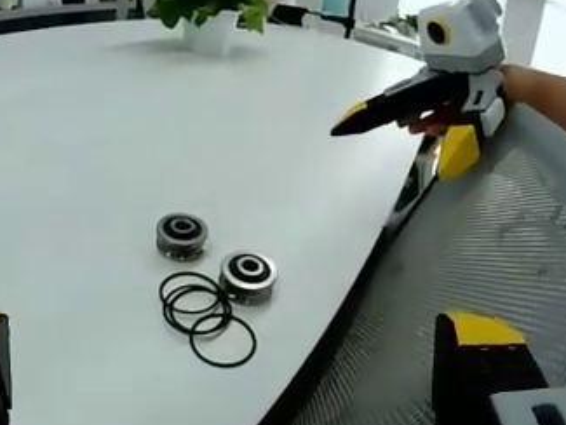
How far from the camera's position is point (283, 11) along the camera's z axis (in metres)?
1.862

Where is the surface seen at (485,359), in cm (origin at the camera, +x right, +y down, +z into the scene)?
(5.6, 4.2, 8.5)

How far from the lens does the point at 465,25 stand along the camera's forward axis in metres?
0.262

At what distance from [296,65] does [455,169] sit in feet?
2.754

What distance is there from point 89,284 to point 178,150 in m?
0.234

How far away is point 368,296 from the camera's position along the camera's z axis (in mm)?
317

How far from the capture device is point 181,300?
0.254 meters

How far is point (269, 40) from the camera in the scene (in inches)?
49.91

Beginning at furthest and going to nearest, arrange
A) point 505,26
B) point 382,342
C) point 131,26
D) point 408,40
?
point 505,26 → point 408,40 → point 131,26 → point 382,342

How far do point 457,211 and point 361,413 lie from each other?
19.7 centimetres

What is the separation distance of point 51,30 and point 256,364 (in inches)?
47.75

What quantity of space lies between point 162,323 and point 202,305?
3.3 cm

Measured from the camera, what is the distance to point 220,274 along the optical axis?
27.1 cm

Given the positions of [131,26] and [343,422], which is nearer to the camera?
[343,422]

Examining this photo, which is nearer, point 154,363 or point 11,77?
point 154,363

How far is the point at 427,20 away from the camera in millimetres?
286

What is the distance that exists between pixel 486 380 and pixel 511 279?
0.148 metres

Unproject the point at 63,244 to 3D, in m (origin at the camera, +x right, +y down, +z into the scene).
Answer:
(-0.175, 0.032, 0.261)

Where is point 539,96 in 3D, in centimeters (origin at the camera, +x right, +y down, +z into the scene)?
(26.1, -10.0, 29.1)

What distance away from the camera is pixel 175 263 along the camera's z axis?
11.07 inches

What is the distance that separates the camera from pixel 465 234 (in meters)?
0.273

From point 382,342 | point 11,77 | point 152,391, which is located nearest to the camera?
point 152,391

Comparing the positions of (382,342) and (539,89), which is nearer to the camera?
(382,342)
